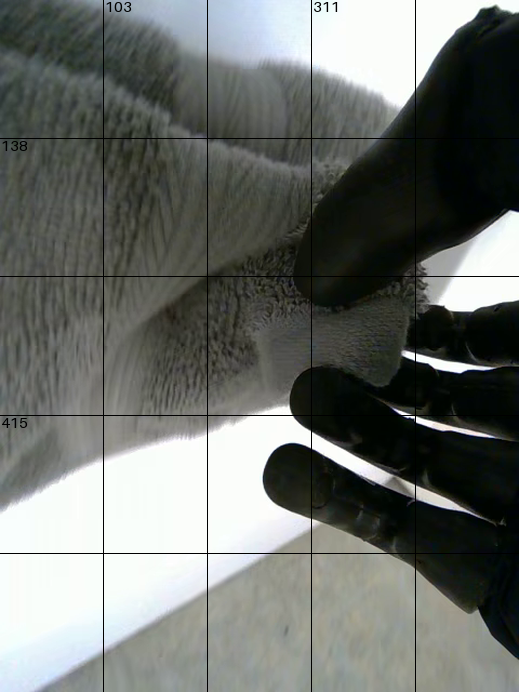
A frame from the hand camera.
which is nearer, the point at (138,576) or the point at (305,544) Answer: The nearer to the camera, of the point at (138,576) and the point at (305,544), is the point at (138,576).
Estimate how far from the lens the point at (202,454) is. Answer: Seen from the camera, the point at (202,454) lies at a depth of 13.0 in.
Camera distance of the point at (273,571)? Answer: The distance between the camera and the point at (273,571) comes out to 25.6 in.
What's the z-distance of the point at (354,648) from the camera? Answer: Seen from the camera, the point at (354,648) lies at a depth of 23.5 in.
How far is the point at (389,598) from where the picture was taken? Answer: The depth of the point at (389,598) is 26.1 in.
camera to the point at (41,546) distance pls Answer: The depth at the point at (41,546) is 11.3 in.
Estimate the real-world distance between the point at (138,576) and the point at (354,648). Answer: The point at (138,576) and the point at (354,648) sit about 14.4 in from each other.
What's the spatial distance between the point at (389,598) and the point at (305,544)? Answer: The point at (389,598) and the point at (305,544) sit about 6.0 in from each other.
